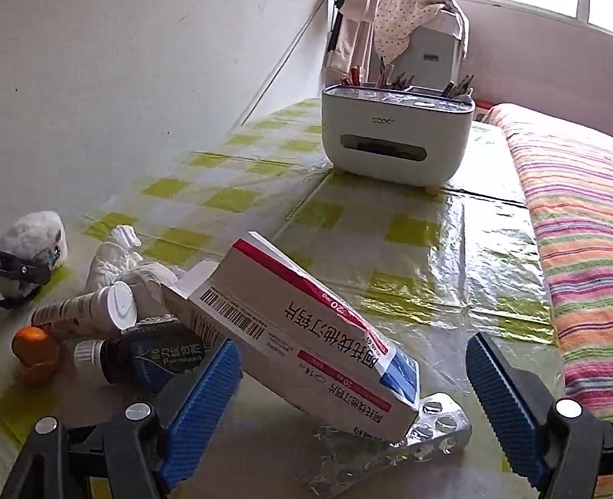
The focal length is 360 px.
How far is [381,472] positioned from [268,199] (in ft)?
1.107

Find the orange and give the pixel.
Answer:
[36, 349]

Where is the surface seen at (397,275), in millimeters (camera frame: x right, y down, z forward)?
(81, 23, 309)

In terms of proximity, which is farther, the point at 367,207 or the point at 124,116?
the point at 124,116

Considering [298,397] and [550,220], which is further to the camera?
[550,220]

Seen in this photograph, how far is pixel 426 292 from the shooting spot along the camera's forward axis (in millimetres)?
288

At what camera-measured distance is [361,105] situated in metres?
0.410

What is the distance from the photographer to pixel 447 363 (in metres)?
0.223

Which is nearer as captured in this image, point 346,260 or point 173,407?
point 173,407

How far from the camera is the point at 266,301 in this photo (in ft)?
0.598

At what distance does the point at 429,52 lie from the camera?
5.531 ft

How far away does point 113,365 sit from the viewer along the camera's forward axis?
7.47 inches

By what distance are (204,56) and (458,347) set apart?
91.2cm

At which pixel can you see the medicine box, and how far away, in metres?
[307,332], 0.174 metres

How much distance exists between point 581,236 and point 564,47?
2.369 m

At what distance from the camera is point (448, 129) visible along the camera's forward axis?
381mm

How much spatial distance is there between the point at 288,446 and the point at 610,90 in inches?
112.97

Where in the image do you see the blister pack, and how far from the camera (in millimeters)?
(394, 453), 158 millimeters

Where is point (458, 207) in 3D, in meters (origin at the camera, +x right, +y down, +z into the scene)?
(0.193, -0.054, 0.421)

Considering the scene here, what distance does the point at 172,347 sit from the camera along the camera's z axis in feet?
0.629
